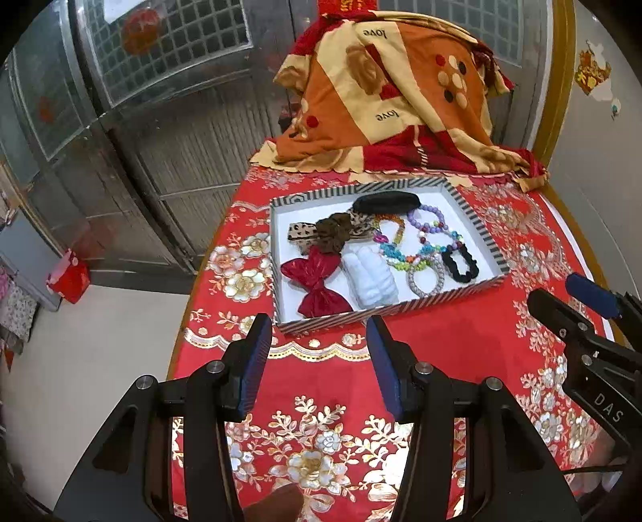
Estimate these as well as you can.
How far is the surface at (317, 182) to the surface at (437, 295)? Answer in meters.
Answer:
roughly 0.329 m
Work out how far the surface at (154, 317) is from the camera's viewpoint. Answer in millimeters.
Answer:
roughly 1256 mm
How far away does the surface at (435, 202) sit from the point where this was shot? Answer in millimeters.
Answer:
roughly 413 mm
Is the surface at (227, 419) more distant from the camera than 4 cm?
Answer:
yep
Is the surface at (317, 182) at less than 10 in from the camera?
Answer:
nope
